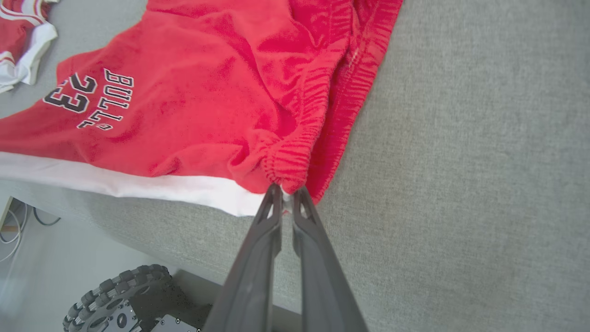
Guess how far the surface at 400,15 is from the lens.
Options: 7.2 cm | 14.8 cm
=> 14.8 cm
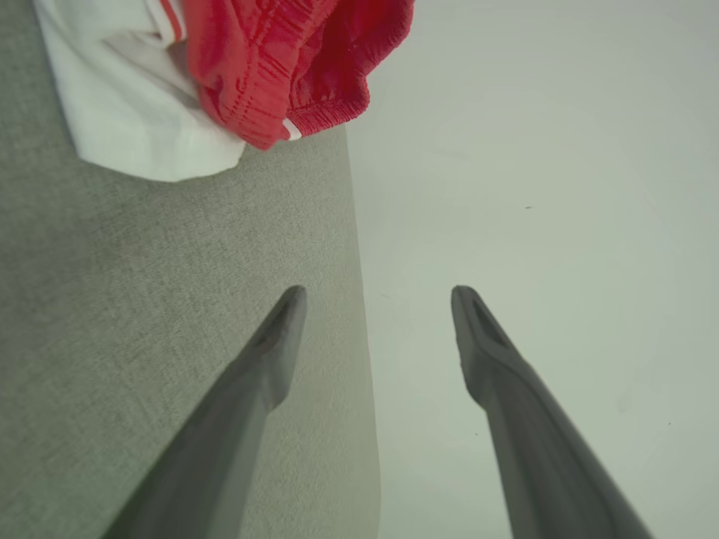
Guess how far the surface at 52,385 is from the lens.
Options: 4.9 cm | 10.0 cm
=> 10.0 cm
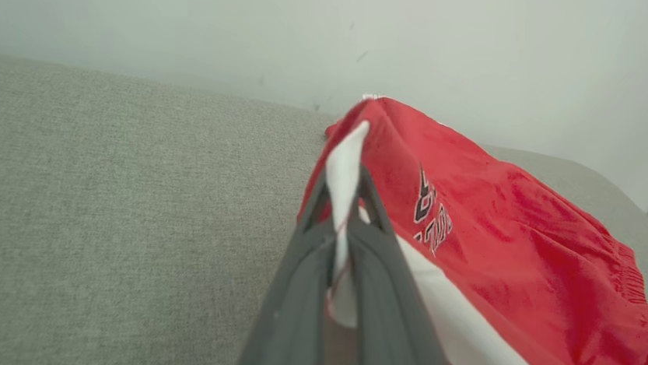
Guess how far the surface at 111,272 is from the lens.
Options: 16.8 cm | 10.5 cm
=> 16.8 cm
